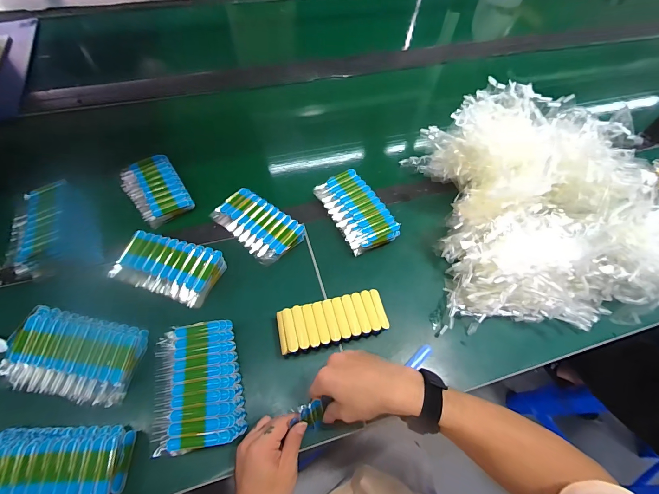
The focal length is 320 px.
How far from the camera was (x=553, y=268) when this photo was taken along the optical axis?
1.482 feet

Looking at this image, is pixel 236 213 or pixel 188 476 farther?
pixel 236 213

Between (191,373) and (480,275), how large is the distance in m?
0.45

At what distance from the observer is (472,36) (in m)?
2.00

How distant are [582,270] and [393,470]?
479mm

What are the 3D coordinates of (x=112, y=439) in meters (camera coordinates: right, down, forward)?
(-0.258, 0.229, 0.377)

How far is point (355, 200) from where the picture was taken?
0.58 meters

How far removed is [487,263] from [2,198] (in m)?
1.25

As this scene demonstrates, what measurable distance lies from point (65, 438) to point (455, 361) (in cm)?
52.7

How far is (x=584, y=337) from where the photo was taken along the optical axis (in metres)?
0.51

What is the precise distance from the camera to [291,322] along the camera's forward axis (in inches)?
18.20

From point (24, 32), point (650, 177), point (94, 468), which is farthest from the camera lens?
point (24, 32)

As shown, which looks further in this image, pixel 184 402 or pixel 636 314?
pixel 636 314

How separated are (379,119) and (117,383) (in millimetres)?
2013

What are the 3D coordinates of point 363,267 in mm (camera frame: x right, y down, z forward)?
(59, 36, 560)

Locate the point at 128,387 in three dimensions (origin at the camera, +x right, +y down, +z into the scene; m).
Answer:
(-0.279, 0.195, 0.440)

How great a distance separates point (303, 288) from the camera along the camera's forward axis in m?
0.53

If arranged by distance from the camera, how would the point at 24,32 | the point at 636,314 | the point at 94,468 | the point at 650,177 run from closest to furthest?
the point at 94,468 < the point at 650,177 < the point at 636,314 < the point at 24,32

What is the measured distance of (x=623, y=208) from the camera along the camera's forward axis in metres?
0.49

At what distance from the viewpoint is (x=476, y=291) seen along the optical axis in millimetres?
505

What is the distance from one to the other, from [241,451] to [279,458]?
0.149 ft

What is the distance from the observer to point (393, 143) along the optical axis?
2047mm

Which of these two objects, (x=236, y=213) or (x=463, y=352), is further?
(x=236, y=213)
